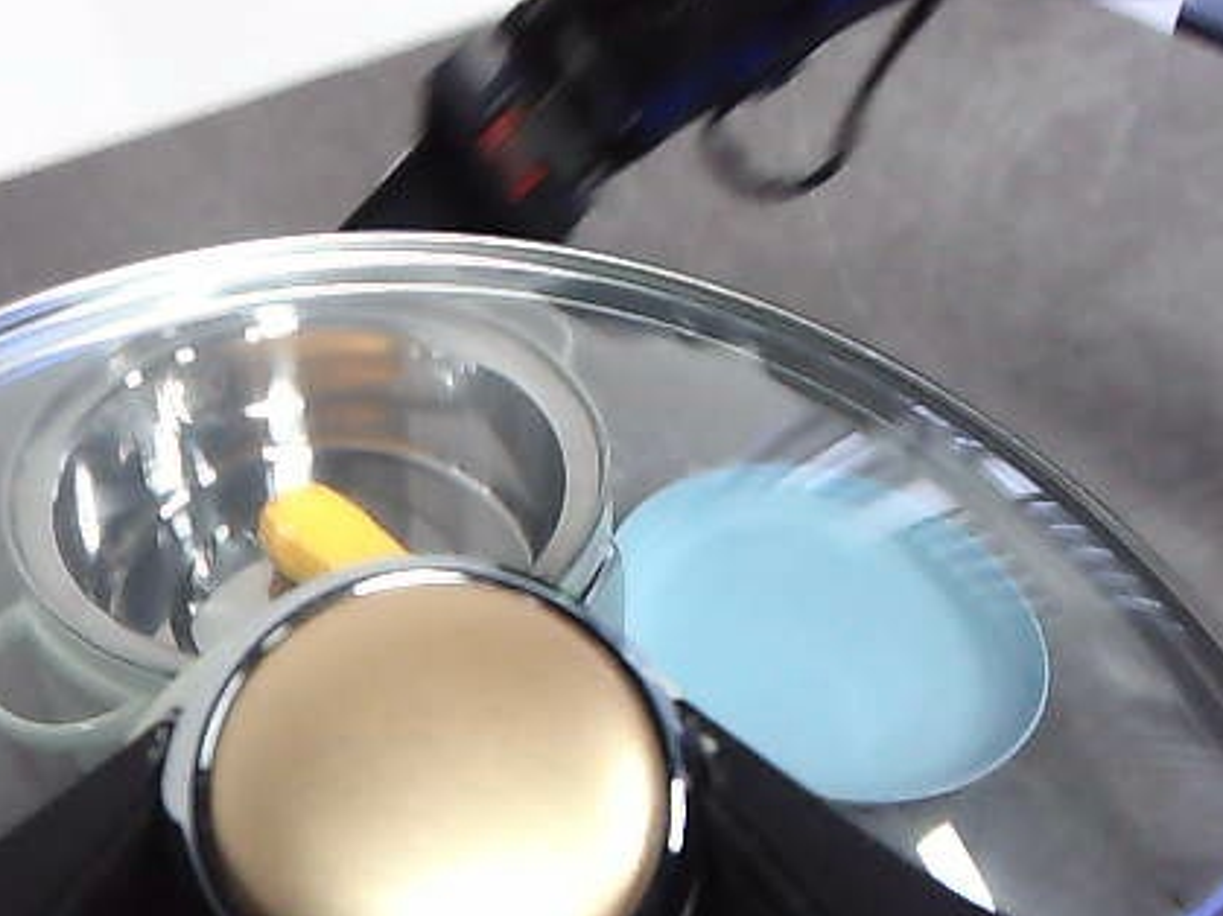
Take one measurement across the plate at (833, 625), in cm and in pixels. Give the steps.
True size ≈ 19.9 cm
Edge pixels: (658, 494), (1016, 750)
Apparent size = √((1016 - 658)² + (750 - 494)²) = 440 px
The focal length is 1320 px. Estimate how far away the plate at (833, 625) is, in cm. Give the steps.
Depth = focal length × true size / apparent size = 1320 × 19.9 / 440 = 59.7 cm
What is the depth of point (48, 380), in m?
0.19
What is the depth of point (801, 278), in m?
0.81
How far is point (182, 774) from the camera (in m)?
0.10
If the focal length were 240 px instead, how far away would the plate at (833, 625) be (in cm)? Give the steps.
Depth = focal length × true size / apparent size = 240 × 19.9 / 440 = 10.9 cm
